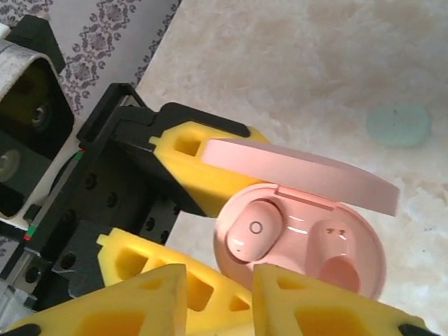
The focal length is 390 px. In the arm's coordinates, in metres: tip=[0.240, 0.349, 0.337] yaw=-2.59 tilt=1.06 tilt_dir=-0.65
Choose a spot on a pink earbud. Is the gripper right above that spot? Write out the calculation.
Pink earbud: pixel (253, 232)
Spot straight below the gripper: (426, 327)
Gap right in the image ≈ -0.009 m
Gap up in the image ≈ 0.021 m
Image right, in the arm's axes = (cos(yaw), sin(yaw)) = (cos(-2.59), sin(-2.59)) = (-0.852, -0.524)
Image up, in the arm's axes = (-sin(yaw), cos(yaw)) = (0.524, -0.852)
Move = gap right × image right + gap up × image up = -0.009 × (-0.852, -0.524) + 0.021 × (0.524, -0.852) = (0.019, -0.013) m
Target = tip + move = (0.240, 0.349) + (0.019, -0.013) = (0.259, 0.336) m
Distance to move = √(0.019² + (-0.013)²) = 0.023 m
Lined up (within 0.02 m)? 0.023 ≥ 0.02, so no
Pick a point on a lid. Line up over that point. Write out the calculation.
Lid: pixel (329, 179)
Spot straight below the gripper: (426, 327)
Gap right in the image ≈ 0.027 m (measured parallel to the ground, though from here the point appears left of the landing spot)
Gap up in the image ≈ 0.023 m
Image right, in the arm's axes = (cos(yaw), sin(yaw)) = (cos(-2.59), sin(-2.59)) = (-0.852, -0.524)
Image up, in the arm's axes = (-sin(yaw), cos(yaw)) = (0.524, -0.852)
Move = gap right × image right + gap up × image up = 0.027 × (-0.852, -0.524) + 0.023 × (0.524, -0.852) = (-0.011, -0.034) m
Target = tip + move = (0.240, 0.349) + (-0.011, -0.034) = (0.229, 0.315) m
Distance to move = √((-0.011)² + (-0.034)²) = 0.036 m
Lined up before moving (within 0.02 m)? 0.036 ≥ 0.02, so no
